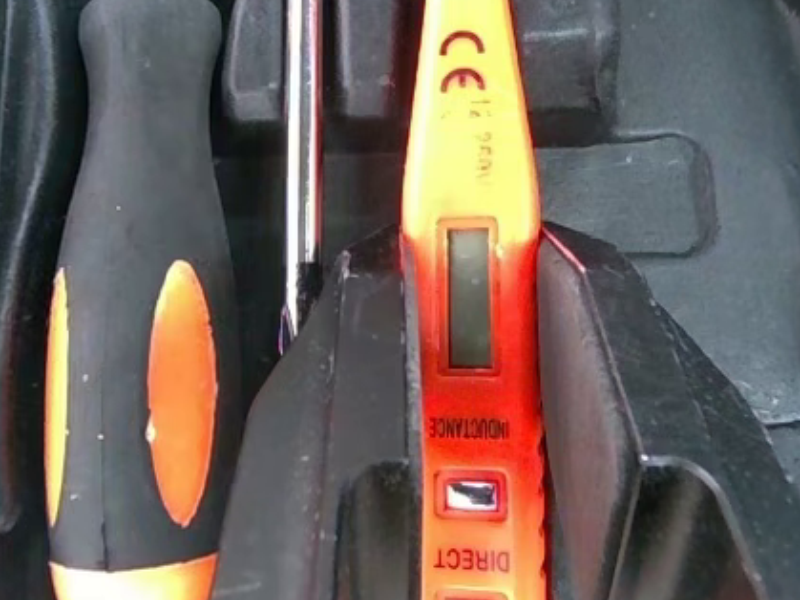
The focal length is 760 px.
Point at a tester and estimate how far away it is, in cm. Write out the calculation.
Position in the image: (459, 132)
Edge pixels: (402, 201), (540, 199)
Apparent size = √((540 - 402)² + (201 - 199)²) = 138 px
Real size ≈ 1.7 cm
Distance from the camera = focal length · real size / apparent size = 760 · 1.7 / 138 = 9.4 cm
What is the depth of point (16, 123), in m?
0.097
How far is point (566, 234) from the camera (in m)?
0.093
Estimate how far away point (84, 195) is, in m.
0.095
